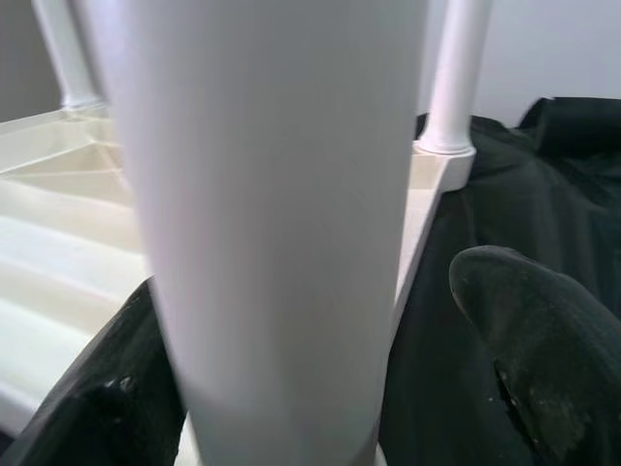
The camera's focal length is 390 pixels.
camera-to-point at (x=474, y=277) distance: 8.9 centimetres
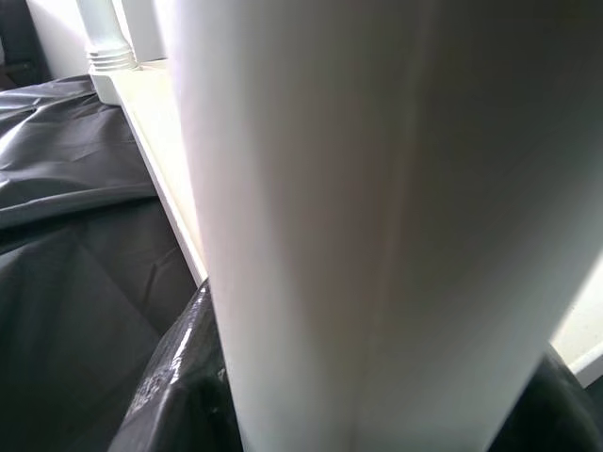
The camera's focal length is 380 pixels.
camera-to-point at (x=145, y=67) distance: 44.0 centimetres
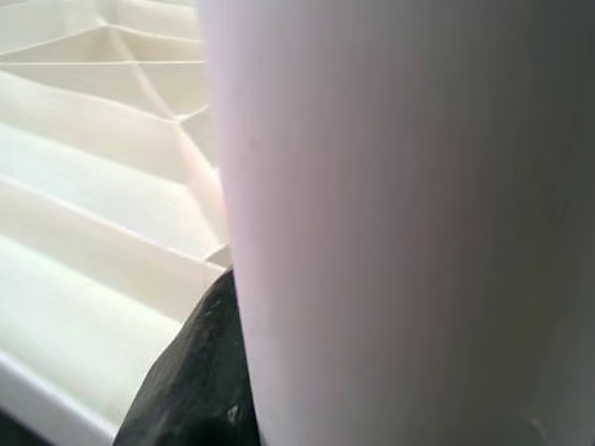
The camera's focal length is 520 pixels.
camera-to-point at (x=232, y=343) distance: 6.5 centimetres
